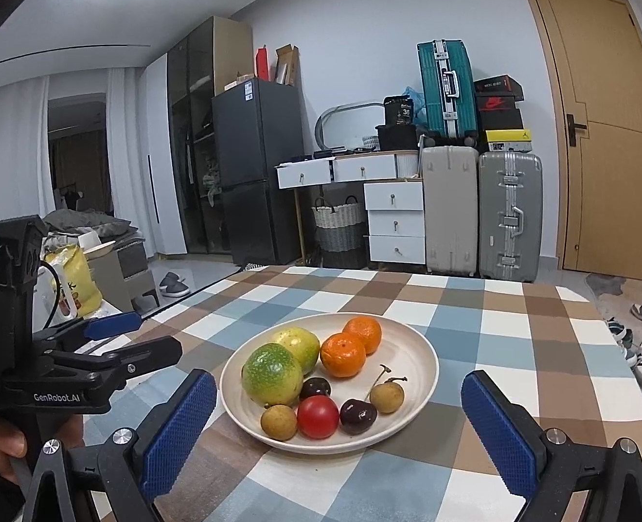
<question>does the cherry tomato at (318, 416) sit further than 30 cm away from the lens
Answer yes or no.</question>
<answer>no</answer>
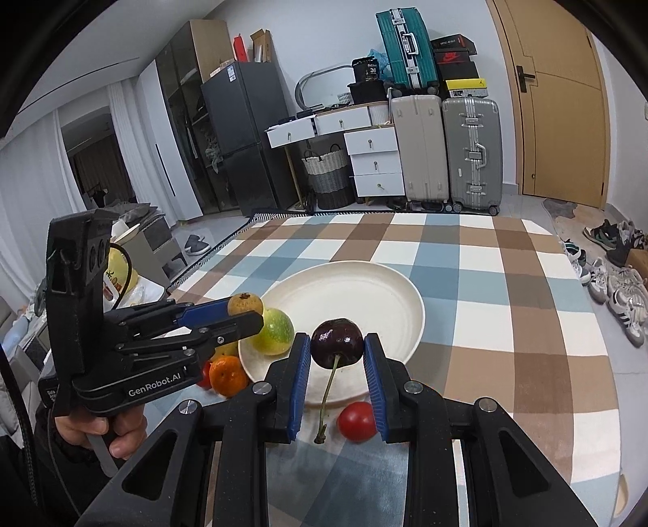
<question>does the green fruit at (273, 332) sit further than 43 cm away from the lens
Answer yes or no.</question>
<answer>no</answer>
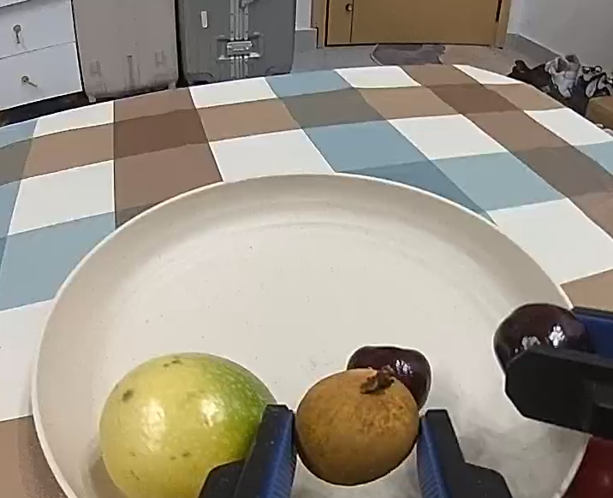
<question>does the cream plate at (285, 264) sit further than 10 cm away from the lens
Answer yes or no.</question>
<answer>yes</answer>
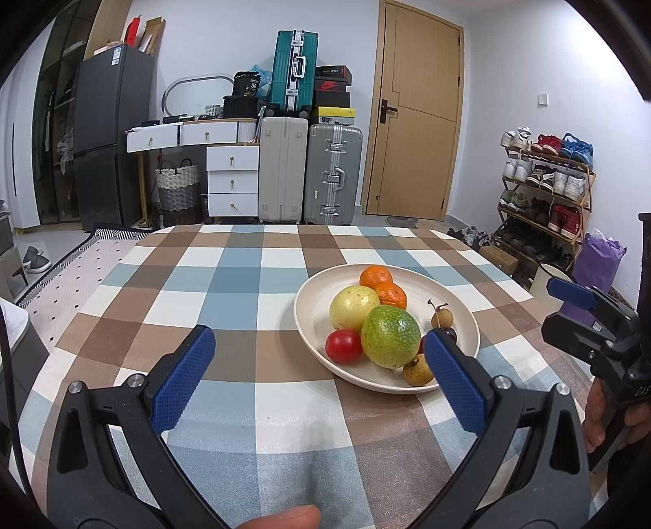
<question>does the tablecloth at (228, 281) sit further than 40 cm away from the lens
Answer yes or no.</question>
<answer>no</answer>
